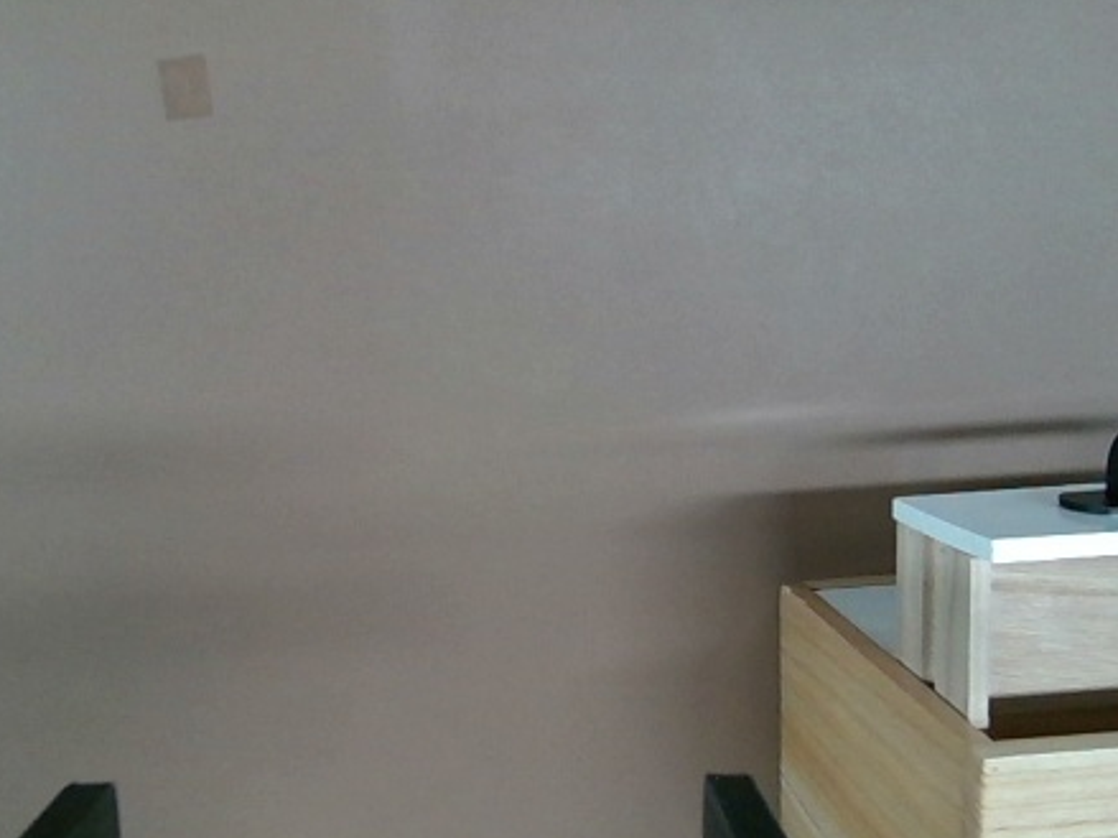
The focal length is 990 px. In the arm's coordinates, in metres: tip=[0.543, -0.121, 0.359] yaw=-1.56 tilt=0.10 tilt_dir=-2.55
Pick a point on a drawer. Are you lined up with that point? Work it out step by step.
Drawer: pixel (1093, 528)
Going straight down, the gripper lands at: (423, 426)
Offset right in the picture ≈ 0.249 m
Offset up in the picture ≈ -0.015 m
Picture right, in the arm's axes = (cos(yaw), sin(yaw)) = (cos(-1.56), sin(-1.56)) = (0.011, -1.000)
Picture up, in the arm's axes = (-sin(yaw), cos(yaw)) = (1.000, 0.011)
Move = offset right × picture right + offset up × picture up = 0.249 × (0.011, -1.000) + (-0.015) × (1.000, 0.011) = (-0.012, -0.249) m
Target = tip + move = (0.543, -0.121) + (-0.012, -0.249) = (0.531, -0.370) m
Distance to move = √((-0.012)² + (-0.249)²) = 0.249 m
Lined up (within 0.02 m)? 0.249 ≥ 0.02, so no
